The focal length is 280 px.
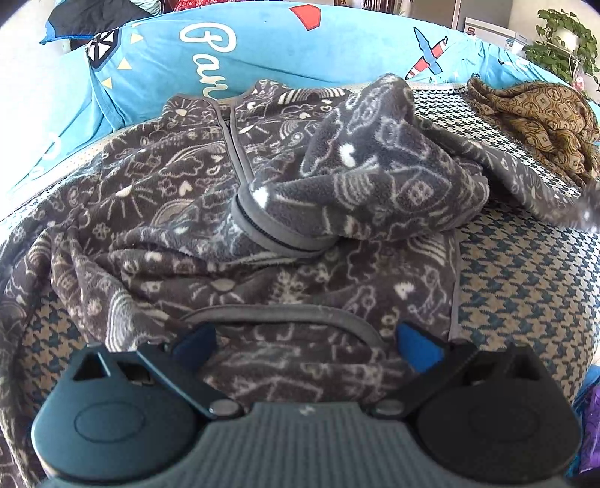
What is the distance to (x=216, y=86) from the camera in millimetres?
338

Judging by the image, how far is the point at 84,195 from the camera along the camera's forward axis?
0.635ft

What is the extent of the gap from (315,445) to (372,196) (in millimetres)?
113

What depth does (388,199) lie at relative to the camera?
13.3cm

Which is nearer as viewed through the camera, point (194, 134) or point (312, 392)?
point (312, 392)

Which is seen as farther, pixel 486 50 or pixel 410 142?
pixel 486 50

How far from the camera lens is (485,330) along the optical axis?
165 millimetres

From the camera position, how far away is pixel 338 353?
129 mm

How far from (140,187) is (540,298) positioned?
361 millimetres

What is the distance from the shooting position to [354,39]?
0.39m

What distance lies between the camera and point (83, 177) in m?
0.20

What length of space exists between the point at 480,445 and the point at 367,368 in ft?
0.27

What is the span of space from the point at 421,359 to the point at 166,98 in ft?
1.37

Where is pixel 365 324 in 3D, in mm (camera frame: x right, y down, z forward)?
(30, 34, 139)

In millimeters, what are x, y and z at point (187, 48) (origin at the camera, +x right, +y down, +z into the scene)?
(-168, -297, 286)

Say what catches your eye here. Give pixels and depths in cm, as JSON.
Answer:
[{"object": "grey jacket", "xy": [262, 195], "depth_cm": 14.0}, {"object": "houndstooth sofa", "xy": [525, 270], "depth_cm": 19.6}]

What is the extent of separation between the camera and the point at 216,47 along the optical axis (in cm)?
30.5
